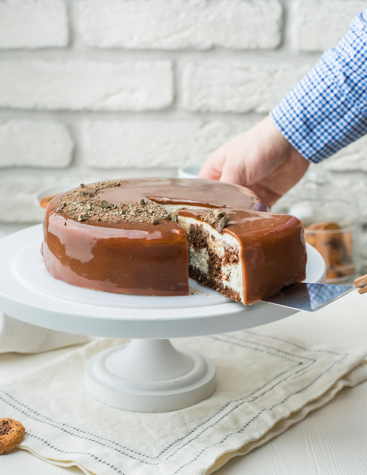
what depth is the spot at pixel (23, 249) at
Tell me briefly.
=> 65.4 centimeters, roughly.
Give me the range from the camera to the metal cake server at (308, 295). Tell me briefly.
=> Close to 55.3 centimeters.
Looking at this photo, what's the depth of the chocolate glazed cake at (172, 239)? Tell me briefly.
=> Somewhere near 57.8 centimeters.
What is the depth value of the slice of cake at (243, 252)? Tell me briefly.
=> 55.7 centimeters.
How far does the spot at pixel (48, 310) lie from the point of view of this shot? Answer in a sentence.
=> It's 53.8 centimeters away.
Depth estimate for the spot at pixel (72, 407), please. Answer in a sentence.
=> I'd estimate 60.9 centimeters.
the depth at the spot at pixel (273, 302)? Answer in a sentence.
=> The depth is 55.5 centimeters.
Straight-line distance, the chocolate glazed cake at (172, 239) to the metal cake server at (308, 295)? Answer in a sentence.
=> That's roughly 11.2 centimeters.
